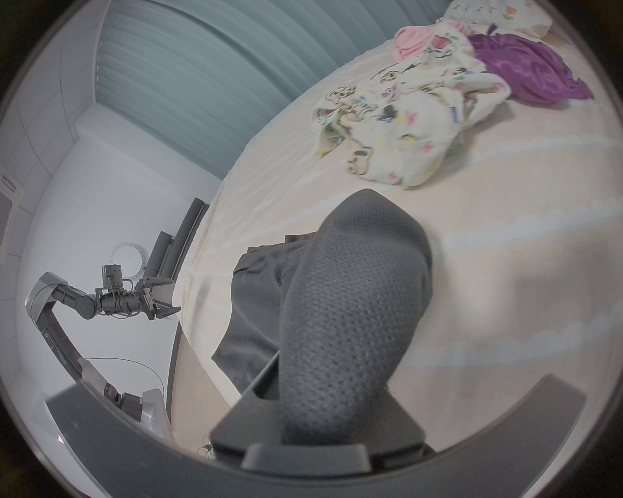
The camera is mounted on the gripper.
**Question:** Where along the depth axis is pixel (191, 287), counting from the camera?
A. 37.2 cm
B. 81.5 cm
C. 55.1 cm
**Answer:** C. 55.1 cm

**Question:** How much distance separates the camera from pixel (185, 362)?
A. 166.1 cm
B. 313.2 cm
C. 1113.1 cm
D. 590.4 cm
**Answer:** A. 166.1 cm

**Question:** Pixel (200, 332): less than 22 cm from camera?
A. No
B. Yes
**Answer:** A. No

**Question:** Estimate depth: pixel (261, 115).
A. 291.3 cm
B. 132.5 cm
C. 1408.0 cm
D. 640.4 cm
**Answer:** B. 132.5 cm

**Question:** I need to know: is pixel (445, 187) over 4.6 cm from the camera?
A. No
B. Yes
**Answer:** B. Yes

